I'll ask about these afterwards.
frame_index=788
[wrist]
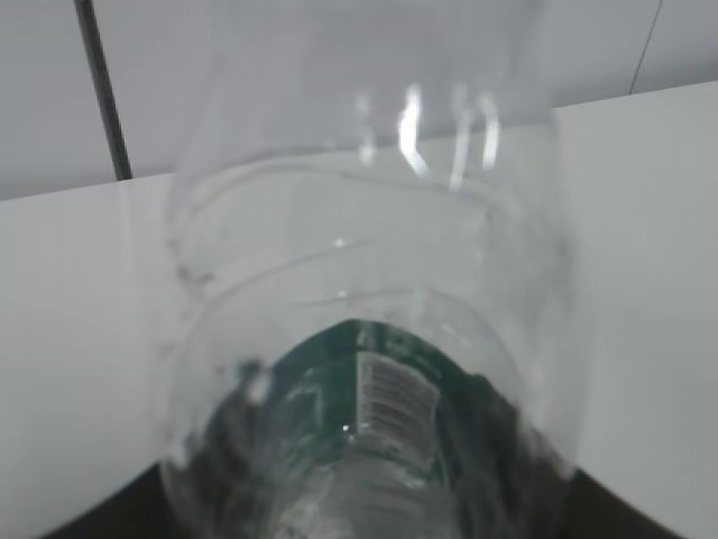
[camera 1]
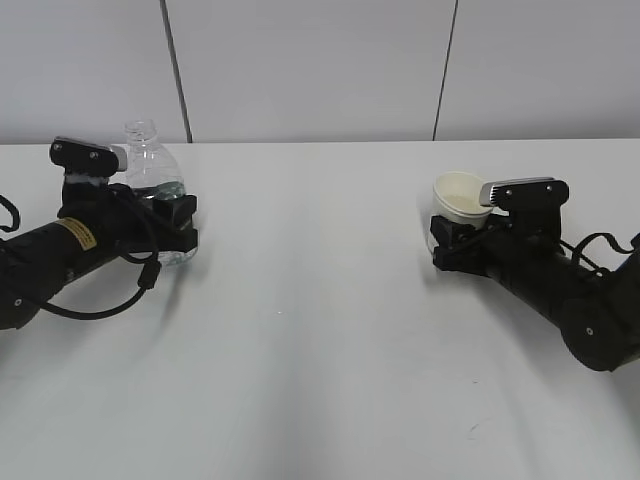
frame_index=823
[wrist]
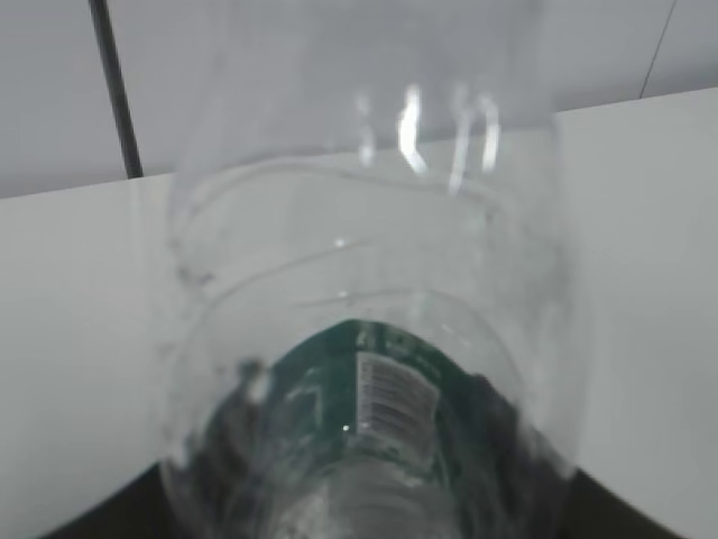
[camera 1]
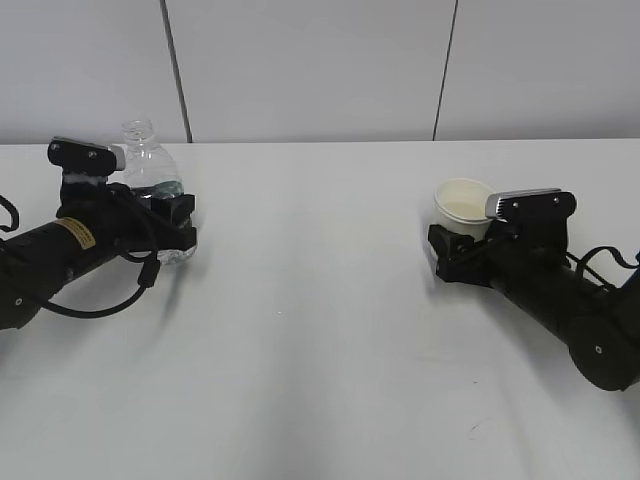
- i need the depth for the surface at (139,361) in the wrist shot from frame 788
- 20.2 cm.
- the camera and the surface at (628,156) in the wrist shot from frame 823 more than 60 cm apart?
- Nope.
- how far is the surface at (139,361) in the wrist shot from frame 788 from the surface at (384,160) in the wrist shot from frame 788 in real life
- 18.9 cm.
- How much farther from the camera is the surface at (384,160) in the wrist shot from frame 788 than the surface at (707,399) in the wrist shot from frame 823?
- 13.4 cm.
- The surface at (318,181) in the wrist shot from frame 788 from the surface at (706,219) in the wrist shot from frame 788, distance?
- 20.9 cm.
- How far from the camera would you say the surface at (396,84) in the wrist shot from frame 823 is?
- 34.2 cm.
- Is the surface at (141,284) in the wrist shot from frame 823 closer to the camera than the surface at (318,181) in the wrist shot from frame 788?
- Yep.
